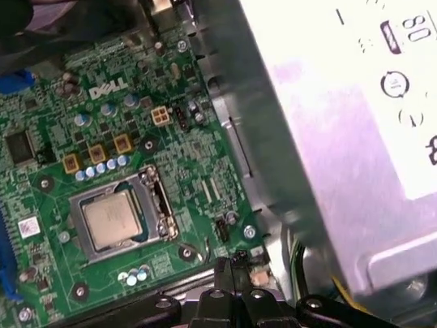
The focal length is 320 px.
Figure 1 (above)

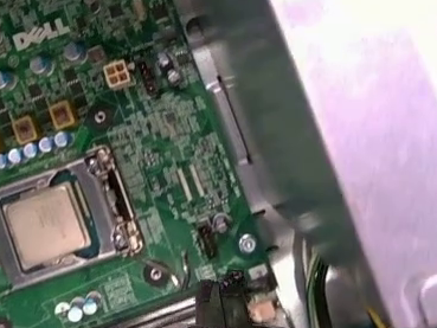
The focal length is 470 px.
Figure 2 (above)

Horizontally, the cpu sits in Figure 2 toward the left.
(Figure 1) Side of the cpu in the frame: left.
